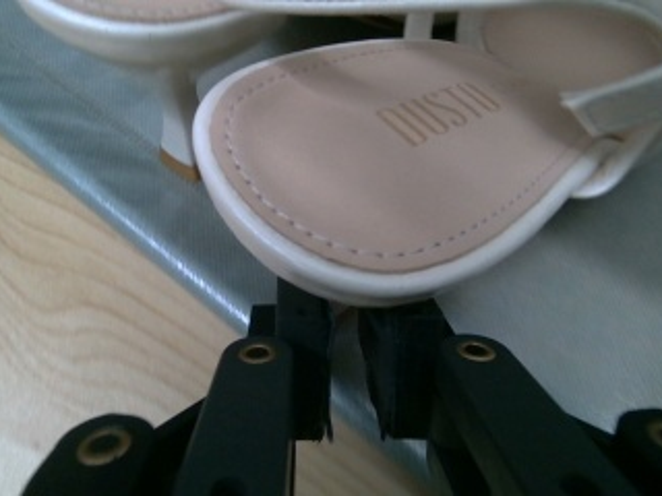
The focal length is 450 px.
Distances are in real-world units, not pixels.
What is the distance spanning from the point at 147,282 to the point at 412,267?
90 millimetres

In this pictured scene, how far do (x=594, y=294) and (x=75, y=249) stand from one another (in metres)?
0.158

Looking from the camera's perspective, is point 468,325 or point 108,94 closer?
point 468,325

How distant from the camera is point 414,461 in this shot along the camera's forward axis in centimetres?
11.0

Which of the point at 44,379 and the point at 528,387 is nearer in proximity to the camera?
the point at 528,387

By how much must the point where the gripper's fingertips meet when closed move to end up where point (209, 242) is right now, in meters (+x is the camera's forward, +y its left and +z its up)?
(0.023, 0.038, 0.008)

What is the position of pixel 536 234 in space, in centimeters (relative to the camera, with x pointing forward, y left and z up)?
(14.6, -6.5, 0.4)

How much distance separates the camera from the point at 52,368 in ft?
0.391

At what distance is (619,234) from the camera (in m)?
0.148

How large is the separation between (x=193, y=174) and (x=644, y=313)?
142 millimetres

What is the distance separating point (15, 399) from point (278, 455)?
10.4 cm

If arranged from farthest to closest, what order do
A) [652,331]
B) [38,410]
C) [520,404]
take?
[652,331], [38,410], [520,404]

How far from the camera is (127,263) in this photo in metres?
0.133

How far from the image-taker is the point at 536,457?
51 millimetres

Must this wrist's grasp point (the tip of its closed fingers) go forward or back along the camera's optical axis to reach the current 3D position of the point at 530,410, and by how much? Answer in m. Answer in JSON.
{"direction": "back", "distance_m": 0.054}

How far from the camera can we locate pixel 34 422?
113mm

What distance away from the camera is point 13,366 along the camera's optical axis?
118 mm

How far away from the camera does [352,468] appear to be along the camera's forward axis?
0.116 meters

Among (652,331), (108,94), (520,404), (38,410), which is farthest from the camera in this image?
(108,94)

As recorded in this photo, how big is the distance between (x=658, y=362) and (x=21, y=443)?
0.573 feet

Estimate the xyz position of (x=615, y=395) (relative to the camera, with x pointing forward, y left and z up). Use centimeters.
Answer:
(12.7, -7.7, -4.0)

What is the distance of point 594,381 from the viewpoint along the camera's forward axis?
0.421 ft

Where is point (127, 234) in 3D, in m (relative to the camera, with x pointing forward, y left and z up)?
(0.135, 0.063, 0.004)

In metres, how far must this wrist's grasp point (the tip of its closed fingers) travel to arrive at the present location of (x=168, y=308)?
0.052

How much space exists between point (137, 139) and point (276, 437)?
0.128 meters

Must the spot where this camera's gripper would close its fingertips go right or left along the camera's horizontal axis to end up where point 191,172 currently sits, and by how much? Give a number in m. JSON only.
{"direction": "left", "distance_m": 0.046}
